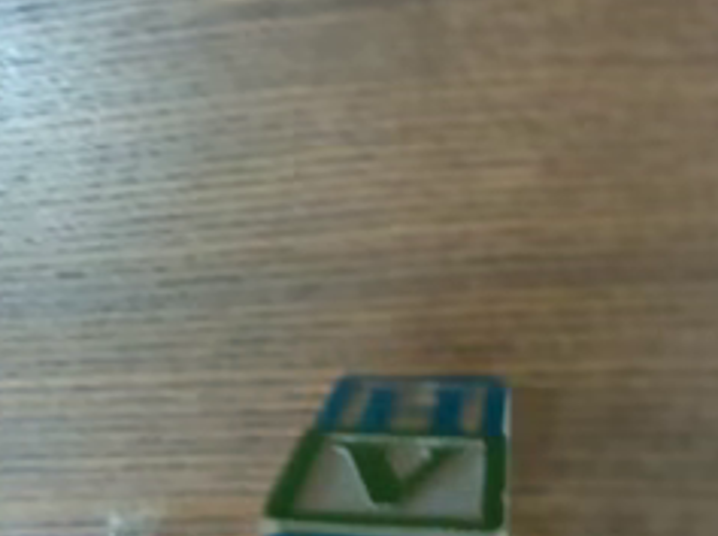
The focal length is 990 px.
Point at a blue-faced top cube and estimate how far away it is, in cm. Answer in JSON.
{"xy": [380, 404], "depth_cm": 15.4}
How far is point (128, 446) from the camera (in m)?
0.185
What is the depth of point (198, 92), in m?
0.166
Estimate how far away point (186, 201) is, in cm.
17.1
